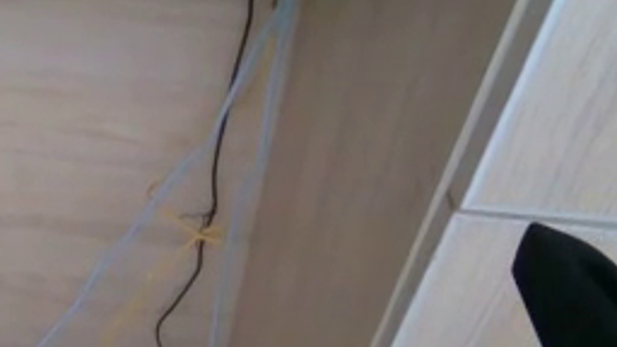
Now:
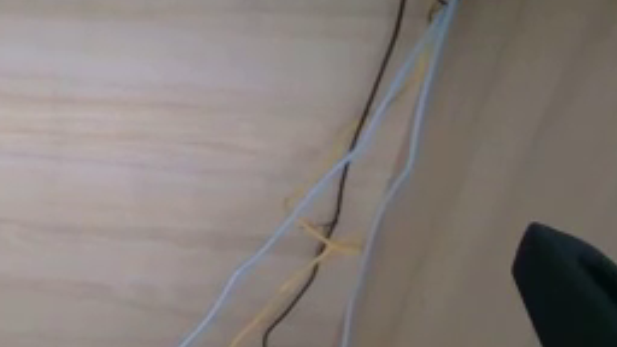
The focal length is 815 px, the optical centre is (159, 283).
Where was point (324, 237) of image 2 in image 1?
[197, 226]
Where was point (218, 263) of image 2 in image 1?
[104, 253]
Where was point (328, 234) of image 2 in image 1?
[206, 224]
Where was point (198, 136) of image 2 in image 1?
[68, 122]
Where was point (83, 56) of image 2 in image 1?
out of view
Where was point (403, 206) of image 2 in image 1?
[268, 196]
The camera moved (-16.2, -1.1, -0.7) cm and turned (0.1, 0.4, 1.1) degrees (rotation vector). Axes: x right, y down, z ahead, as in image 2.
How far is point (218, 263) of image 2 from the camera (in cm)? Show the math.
Same point in image 1: (104, 253)
Lens distortion: small
Without the rotation = (104, 253) rotated by (-0.1, -0.4, -1.1) degrees = (98, 256)
Shift in x = 98 - 218 = -120 px
Pixels from centre = 98 - 159 = -61 px
Depth = (focal length * move right - pixels from centre * move ahead) / shift = (815 * (-16.2) - (-61) * (-0.7)) / (-120) = (-13203 - 42.7) / (-120) = -13245.7 / (-120) = 110.4 cm
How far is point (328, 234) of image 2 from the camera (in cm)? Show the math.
Same point in image 1: (206, 224)
Lens distortion: small
Without the rotation = (206, 224) rotated by (-0.1, -0.4, -1.1) degrees = (199, 225)
Shift in x = 199 - 328 = -129 px
Pixels from centre = 199 - 159 = 40 px
Depth = (focal length * move right - pixels from centre * move ahead) / shift = (815 * (-16.2) - 40 * (-0.7)) / (-129) = (-13203 - (-28)) / (-129) = -13175 / (-129) = 102.1 cm
